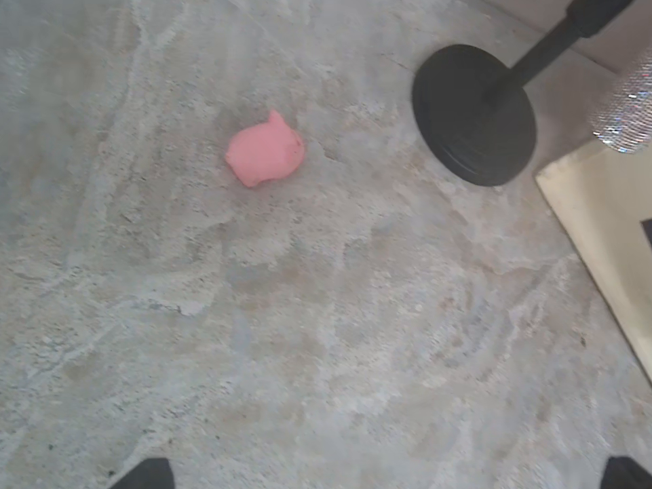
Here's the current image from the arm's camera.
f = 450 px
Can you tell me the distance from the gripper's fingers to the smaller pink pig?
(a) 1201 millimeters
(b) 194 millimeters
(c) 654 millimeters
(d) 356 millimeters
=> b
